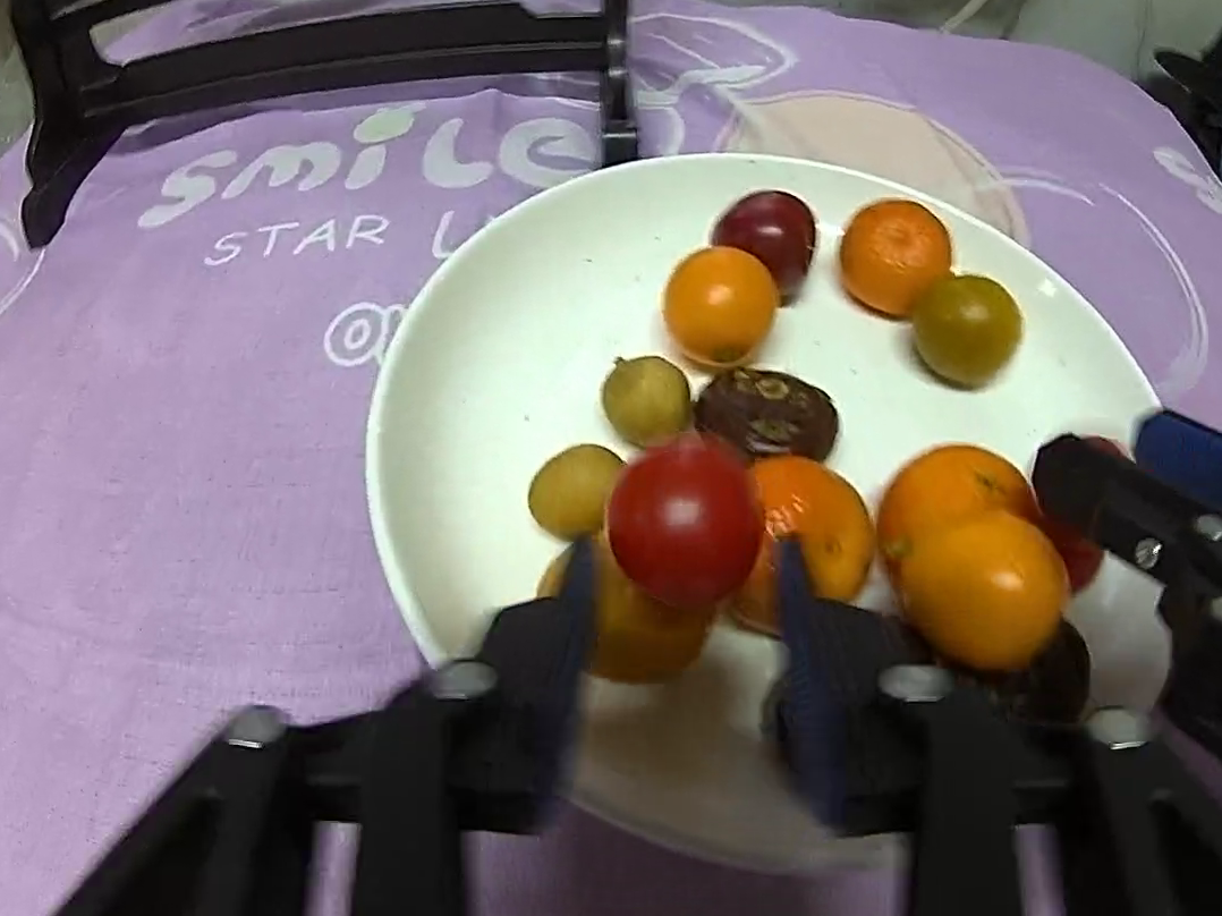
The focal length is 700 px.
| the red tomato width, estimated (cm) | 2.6 |
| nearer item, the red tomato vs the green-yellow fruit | red tomato |
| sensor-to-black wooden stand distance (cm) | 30.4 |
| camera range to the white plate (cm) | 22.2 |
